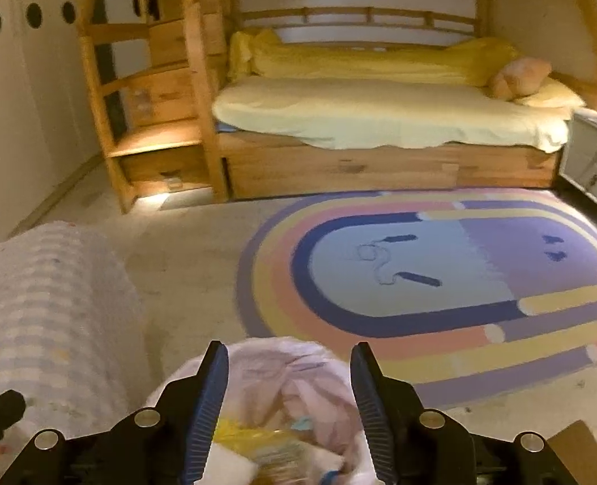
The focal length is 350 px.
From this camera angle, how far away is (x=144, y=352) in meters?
0.571

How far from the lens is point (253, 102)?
1200mm

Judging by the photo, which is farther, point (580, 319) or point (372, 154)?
point (372, 154)

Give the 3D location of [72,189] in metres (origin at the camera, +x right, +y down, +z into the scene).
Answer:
(-1.338, -0.339, 1.750)

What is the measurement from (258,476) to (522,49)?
8.636ft

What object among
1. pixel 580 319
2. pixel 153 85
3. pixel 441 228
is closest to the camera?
pixel 580 319

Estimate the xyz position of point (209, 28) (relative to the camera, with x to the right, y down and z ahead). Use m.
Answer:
(-0.463, -1.165, 1.586)

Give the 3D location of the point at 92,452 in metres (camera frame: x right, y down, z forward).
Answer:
(-0.050, 0.050, 0.063)

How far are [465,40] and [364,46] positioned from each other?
83.7cm

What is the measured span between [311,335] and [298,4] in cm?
233.1

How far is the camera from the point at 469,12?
6.785 ft

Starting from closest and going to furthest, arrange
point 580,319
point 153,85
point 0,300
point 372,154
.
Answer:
point 0,300
point 580,319
point 372,154
point 153,85

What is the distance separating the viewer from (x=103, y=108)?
116.5cm

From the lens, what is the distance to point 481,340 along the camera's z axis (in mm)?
725

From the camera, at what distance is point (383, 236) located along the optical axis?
1.094 metres

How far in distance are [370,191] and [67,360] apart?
123.7 cm

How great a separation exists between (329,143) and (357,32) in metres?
1.568

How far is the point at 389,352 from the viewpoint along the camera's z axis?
72.8 centimetres

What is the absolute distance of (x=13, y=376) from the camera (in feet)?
0.704

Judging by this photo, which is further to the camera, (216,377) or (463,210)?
(463,210)

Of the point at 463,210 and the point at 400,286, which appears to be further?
the point at 463,210

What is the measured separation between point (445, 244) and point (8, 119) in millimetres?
1976

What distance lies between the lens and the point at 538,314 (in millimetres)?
765
